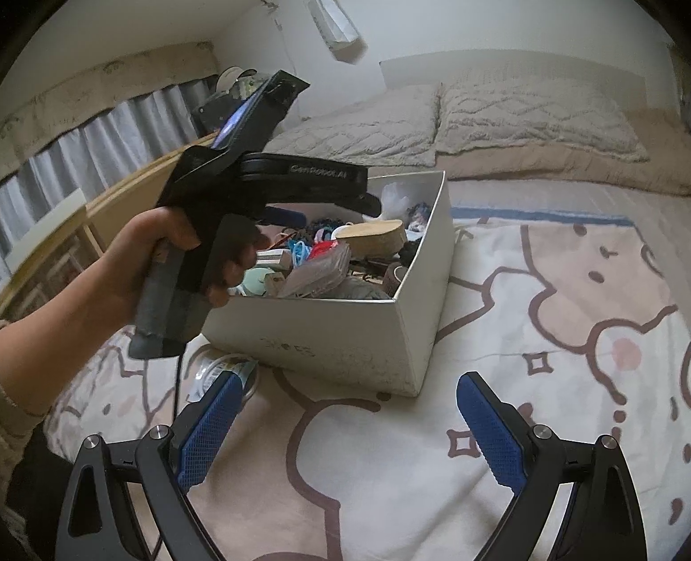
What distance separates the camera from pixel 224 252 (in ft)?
0.565

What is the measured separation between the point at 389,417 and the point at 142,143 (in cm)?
133.0

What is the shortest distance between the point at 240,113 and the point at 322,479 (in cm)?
28.1

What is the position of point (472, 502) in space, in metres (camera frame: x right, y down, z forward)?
(0.087, 0.150, 0.127)

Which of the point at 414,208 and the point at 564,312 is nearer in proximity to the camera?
the point at 564,312

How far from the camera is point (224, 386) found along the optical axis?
0.093 meters

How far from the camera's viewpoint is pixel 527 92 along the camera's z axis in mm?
539

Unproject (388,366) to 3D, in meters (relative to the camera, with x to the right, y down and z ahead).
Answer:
(0.033, 0.065, 0.201)

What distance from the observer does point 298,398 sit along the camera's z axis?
250 mm

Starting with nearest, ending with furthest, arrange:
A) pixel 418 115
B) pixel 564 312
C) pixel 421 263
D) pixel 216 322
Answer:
1. pixel 421 263
2. pixel 564 312
3. pixel 216 322
4. pixel 418 115

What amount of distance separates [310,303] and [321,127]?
0.908m

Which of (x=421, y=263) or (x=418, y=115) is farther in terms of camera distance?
(x=418, y=115)

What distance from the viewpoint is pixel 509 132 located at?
0.565 meters

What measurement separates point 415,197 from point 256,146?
259 mm

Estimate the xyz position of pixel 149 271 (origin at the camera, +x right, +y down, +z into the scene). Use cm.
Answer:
(-12.7, -0.8, 14.5)

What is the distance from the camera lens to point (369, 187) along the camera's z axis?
0.389 meters

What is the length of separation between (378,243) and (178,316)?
0.199m

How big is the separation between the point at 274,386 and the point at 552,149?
31.88 inches

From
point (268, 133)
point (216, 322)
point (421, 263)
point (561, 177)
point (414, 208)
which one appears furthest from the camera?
point (561, 177)

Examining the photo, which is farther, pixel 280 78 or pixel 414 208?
pixel 414 208

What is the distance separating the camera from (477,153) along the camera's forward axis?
0.618 m

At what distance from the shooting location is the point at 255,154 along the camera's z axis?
0.480 feet

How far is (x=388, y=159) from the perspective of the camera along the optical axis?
0.732 m
